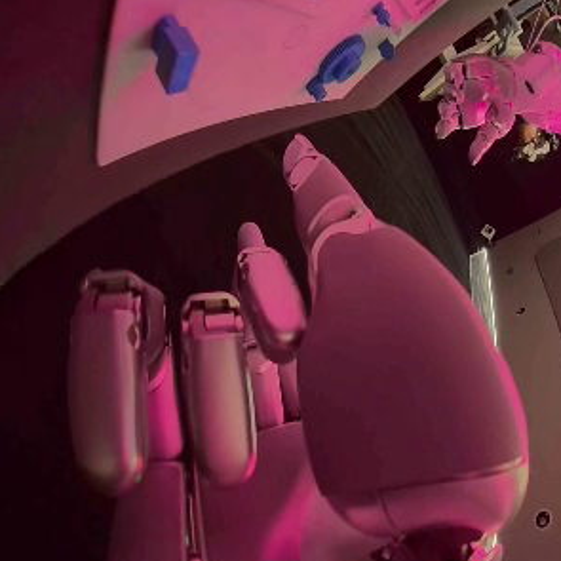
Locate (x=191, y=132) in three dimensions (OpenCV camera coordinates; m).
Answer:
(-0.081, -0.102, 0.205)

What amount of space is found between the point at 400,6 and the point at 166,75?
10.23 inches

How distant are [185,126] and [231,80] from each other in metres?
0.047

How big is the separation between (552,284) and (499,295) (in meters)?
0.531

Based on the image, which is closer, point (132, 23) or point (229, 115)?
point (132, 23)

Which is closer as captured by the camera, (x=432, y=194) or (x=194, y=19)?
(x=194, y=19)

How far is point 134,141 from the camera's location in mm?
155

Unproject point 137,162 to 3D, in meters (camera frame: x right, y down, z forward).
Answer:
(-0.117, -0.074, 0.184)

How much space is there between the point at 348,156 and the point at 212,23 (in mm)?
1170

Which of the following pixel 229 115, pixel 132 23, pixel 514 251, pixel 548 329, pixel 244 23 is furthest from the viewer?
pixel 514 251

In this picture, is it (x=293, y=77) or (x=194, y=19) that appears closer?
(x=194, y=19)

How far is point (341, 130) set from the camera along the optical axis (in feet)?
3.895

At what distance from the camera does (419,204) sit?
1675 mm

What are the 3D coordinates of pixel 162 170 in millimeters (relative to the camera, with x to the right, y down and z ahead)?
(-116, -83, 228)

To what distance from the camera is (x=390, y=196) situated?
1.365 m

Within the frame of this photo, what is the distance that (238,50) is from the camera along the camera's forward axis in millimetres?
147

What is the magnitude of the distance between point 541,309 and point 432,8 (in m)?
2.251

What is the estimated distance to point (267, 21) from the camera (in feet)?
0.446

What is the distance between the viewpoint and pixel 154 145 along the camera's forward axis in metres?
0.183

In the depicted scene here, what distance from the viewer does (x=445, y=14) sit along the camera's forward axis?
0.266 meters

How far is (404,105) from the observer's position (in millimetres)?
2069

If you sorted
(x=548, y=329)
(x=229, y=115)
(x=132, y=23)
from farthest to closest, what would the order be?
(x=548, y=329) > (x=229, y=115) > (x=132, y=23)

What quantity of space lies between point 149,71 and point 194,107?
64mm
